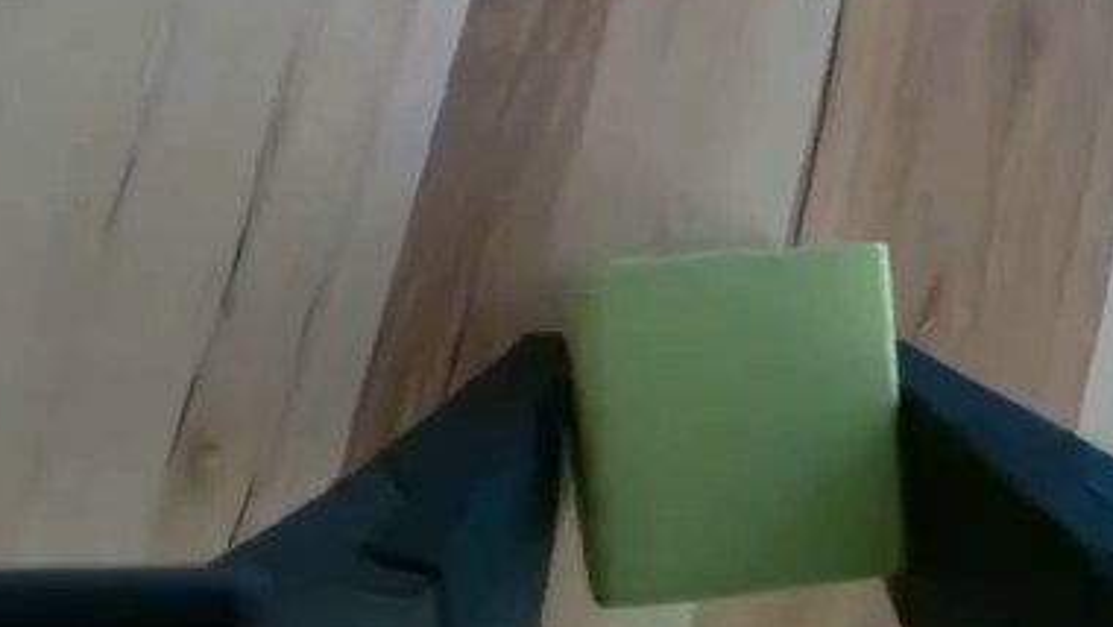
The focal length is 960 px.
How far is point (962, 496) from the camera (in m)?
0.08
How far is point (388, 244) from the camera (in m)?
0.11
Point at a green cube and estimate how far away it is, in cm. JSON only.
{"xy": [730, 341], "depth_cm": 8.8}
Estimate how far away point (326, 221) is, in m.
0.11
